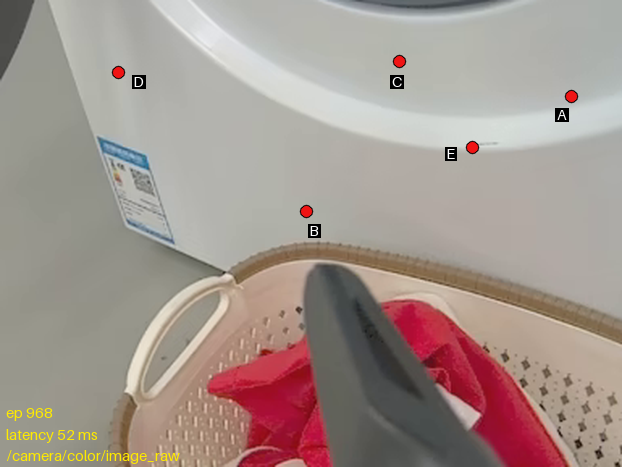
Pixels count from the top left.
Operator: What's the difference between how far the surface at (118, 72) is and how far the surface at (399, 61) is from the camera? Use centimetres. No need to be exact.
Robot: 13
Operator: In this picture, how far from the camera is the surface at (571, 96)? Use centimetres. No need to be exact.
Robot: 42
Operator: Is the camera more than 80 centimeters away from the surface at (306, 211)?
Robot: No
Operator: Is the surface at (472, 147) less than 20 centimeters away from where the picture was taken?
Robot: No
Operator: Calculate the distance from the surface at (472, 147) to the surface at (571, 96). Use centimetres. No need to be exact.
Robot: 6
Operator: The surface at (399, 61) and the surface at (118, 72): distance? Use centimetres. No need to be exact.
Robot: 24
